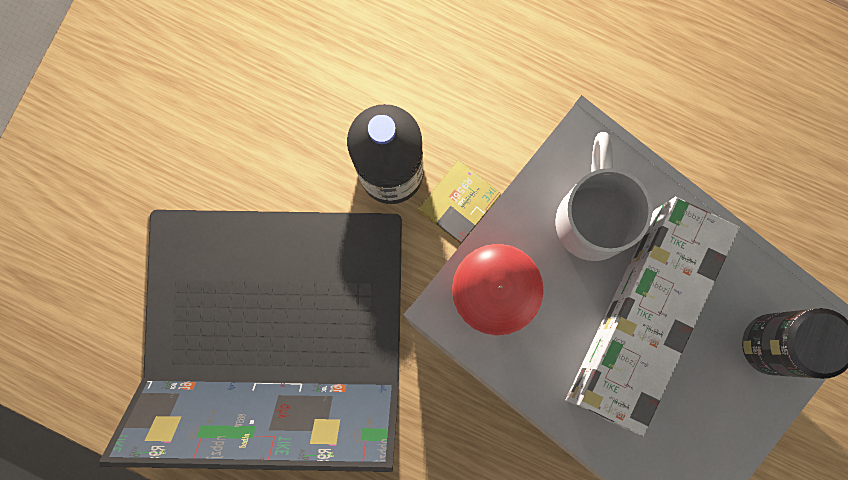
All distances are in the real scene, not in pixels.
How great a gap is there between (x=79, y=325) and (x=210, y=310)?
18.1 centimetres

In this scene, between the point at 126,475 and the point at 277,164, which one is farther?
the point at 126,475

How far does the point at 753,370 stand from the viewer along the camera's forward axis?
3.247 feet

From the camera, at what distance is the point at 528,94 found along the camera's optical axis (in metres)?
1.575

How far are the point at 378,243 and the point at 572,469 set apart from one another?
0.398 meters

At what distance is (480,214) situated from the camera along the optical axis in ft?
5.022

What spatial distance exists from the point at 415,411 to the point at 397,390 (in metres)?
0.050

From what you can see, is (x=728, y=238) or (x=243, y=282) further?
(x=243, y=282)

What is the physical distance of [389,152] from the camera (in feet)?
4.234

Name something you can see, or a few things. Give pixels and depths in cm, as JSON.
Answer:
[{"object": "mug", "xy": [603, 209], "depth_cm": 100.0}, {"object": "box", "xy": [652, 315], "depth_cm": 90.3}]

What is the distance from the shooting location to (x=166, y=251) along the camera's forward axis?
1.545 m

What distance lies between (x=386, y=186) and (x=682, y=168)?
17.12 inches

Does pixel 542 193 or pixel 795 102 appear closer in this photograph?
pixel 542 193

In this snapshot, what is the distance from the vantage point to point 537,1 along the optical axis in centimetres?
158.7

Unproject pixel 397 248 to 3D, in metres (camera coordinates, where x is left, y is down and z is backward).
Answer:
(0.036, 0.011, -1.543)

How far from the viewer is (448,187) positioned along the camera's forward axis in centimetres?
153.4

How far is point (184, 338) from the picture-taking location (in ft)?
5.027

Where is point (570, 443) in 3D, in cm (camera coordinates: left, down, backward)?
(-12.6, 17.5, -98.4)
